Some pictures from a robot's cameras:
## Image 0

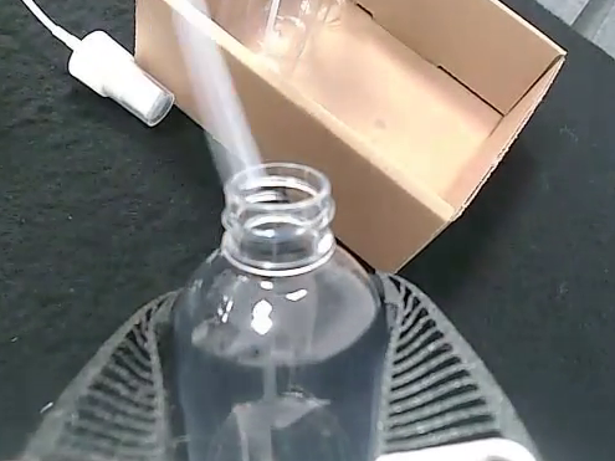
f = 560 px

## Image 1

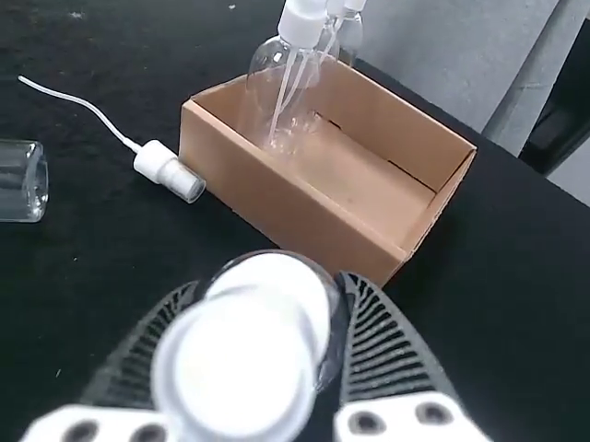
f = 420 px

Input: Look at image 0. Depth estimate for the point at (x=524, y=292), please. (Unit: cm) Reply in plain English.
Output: The camera sees the point at (x=524, y=292) at a depth of 25.8 cm.
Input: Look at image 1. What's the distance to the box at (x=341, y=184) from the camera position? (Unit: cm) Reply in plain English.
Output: From the lens, the box at (x=341, y=184) is about 30.6 cm away.
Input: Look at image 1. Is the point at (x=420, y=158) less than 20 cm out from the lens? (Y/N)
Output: N
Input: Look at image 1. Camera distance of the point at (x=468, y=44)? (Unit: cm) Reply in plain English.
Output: From where the picture was taken, the point at (x=468, y=44) is about 53.8 cm away.
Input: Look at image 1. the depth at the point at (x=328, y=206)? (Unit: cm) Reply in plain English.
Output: Along the camera's viewing axis, the point at (x=328, y=206) is 21.6 cm out.
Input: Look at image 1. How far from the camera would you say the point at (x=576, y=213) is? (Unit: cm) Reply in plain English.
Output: The depth of the point at (x=576, y=213) is 36.4 cm.
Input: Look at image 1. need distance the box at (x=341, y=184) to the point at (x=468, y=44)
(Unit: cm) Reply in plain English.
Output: The point at (x=468, y=44) lies at a distance from the box at (x=341, y=184) of about 35.9 cm.
